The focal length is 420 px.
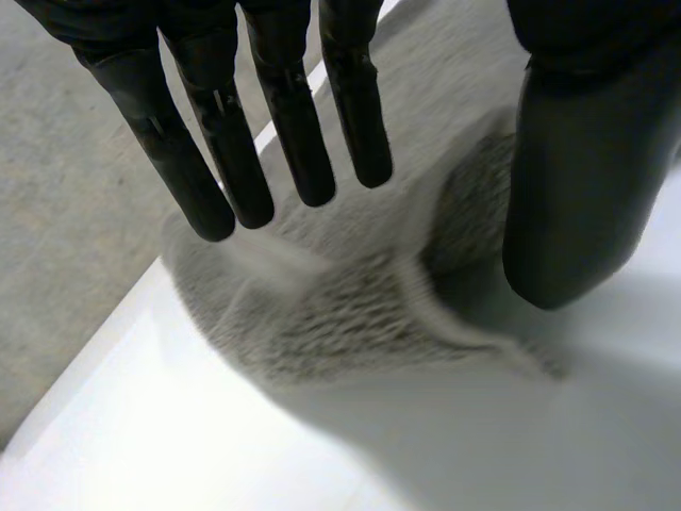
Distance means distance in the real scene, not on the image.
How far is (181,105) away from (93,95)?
0.108 meters

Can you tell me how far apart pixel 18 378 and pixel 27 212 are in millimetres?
211

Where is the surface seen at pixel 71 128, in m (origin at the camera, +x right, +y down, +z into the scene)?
(-0.342, -0.166, 0.525)

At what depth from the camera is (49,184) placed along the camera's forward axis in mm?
520

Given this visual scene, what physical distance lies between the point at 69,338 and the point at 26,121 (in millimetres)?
276

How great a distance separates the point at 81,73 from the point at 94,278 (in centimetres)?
26.3

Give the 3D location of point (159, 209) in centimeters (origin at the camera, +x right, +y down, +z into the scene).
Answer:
(-25.9, -7.1, 59.0)

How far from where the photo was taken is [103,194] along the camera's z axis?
0.552 meters

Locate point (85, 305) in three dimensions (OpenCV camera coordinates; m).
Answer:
(-0.343, 0.062, 0.556)

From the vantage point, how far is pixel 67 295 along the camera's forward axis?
0.544 metres

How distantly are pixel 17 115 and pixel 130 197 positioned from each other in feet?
0.496

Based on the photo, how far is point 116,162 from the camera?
0.555 m

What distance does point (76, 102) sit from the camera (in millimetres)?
524

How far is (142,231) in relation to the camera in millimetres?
581

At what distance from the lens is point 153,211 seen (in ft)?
1.923

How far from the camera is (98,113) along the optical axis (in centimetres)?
53.8

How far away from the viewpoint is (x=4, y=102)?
1.602 ft
